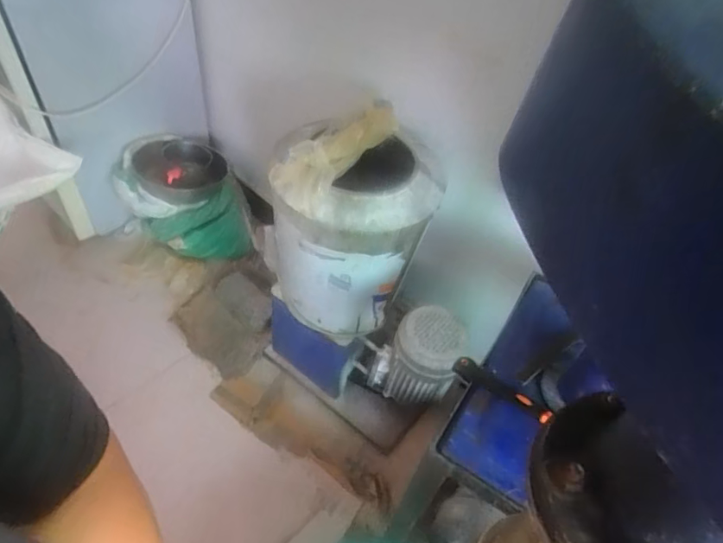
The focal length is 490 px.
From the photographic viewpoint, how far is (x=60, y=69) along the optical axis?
1454 millimetres

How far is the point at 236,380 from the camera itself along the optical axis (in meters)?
1.523

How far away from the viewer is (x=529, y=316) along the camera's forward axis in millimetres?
895

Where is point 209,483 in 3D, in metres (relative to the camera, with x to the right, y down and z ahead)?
(-0.420, 0.585, 1.337)

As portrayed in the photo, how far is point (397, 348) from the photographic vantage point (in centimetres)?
123.2

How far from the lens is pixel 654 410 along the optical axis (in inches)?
11.11

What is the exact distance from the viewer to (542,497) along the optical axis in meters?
0.296

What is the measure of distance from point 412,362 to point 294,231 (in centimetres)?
44.9

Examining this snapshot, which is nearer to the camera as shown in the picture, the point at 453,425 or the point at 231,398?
the point at 453,425

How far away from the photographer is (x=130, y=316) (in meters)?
1.597

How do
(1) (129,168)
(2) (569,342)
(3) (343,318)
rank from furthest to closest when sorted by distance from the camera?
(1) (129,168)
(3) (343,318)
(2) (569,342)

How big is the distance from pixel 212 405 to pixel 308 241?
743 millimetres

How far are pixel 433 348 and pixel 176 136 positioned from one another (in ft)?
4.354

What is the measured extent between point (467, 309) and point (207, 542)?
0.897m

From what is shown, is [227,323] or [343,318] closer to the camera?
[343,318]

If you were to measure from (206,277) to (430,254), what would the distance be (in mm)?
913

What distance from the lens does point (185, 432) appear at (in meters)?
1.415

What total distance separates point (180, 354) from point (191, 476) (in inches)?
14.58

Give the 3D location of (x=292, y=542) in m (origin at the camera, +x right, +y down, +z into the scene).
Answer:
(-0.174, 0.679, 1.230)

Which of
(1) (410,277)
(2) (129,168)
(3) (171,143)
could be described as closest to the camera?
(1) (410,277)

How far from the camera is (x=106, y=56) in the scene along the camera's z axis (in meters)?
1.444

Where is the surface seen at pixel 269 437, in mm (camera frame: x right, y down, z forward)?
(-266, 482, 1418)

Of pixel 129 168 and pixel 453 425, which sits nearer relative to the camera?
pixel 453 425
